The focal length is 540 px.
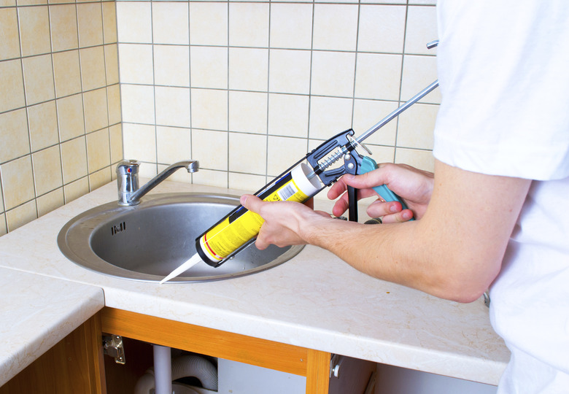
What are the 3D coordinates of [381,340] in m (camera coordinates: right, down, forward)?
(0.16, 0.23, 0.87)

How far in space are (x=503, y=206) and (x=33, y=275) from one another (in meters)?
0.89

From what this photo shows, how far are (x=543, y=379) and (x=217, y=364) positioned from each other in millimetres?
888

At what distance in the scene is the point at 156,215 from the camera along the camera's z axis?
1.47 meters

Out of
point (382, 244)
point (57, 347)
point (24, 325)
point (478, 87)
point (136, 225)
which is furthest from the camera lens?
point (136, 225)

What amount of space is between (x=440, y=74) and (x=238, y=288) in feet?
2.01

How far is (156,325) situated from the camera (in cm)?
103

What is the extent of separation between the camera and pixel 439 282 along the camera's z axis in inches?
25.1

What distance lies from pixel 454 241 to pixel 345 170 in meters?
0.42

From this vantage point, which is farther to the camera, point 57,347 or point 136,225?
point 136,225

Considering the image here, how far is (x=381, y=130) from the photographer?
1.43 meters

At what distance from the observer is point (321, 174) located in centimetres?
97

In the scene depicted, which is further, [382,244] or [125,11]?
[125,11]

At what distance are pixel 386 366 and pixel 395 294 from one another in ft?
2.52

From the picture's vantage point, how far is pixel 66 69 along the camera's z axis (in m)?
1.38

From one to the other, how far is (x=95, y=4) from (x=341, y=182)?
86cm

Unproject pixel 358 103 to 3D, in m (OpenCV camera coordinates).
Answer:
(0.20, -0.25, 1.42)

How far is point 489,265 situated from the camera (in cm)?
59

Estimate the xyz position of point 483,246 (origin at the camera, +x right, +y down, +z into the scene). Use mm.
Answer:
(210, 53, 569)

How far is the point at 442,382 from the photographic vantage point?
165cm

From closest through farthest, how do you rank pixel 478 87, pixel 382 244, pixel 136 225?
pixel 478 87 → pixel 382 244 → pixel 136 225

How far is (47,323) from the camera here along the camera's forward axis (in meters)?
0.88

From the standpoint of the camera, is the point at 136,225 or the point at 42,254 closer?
the point at 42,254
